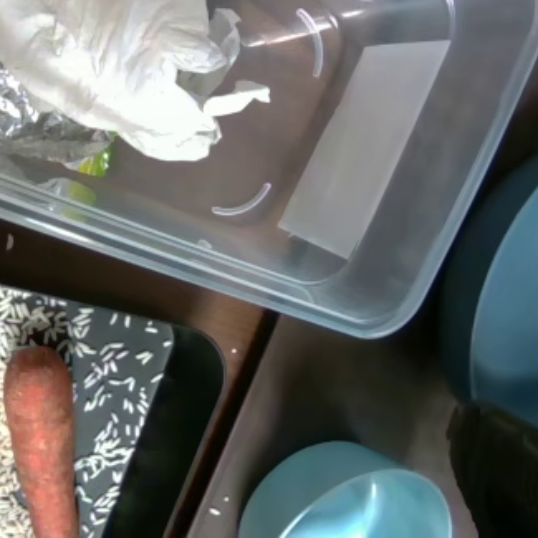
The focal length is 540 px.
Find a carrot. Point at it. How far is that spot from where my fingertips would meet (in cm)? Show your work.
Where the fingertips would meet: pixel (200, 431), depth ≈ 9.5 cm
Carrot: pixel (38, 386), depth ≈ 21.1 cm
Forward = object depth - fingertip depth = 21.1 - 9.5 = 11.6 cm
Right of the fingertips ≈ -6.5 cm
Down from the fingertips ≈ 2.3 cm
Distance = √(forward² + right² + down²) = √(11.6² + (-6.5)² + 2.3²) = 13.5 cm
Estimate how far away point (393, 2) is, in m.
0.21
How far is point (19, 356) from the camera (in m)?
0.22
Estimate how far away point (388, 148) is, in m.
0.21
